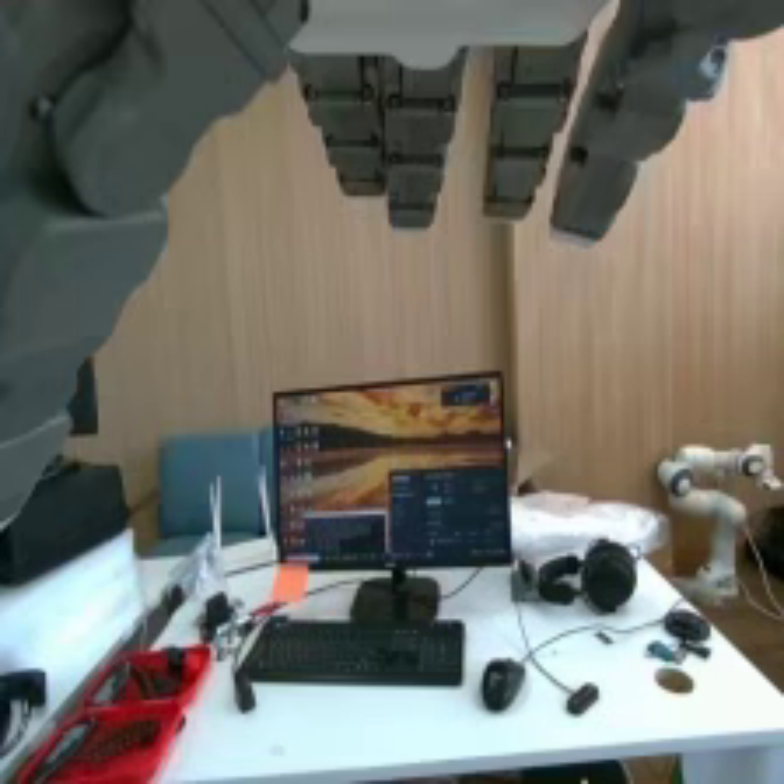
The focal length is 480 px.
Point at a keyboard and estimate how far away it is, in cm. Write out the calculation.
Pixel: (355, 652)
Endpoints: (254, 648), (460, 655)
Size in pixels = √((460 - 254)² + (655 - 648)²) = 206 px
Real size ≈ 41.6 cm
Depth = focal length · real size / size in pixels = 480 · 41.6 / 206 = 96.9 cm
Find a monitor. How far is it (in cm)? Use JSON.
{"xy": [390, 463], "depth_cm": 107.1}
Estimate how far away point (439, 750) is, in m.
0.73
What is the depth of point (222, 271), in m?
2.66
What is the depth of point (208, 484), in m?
2.40
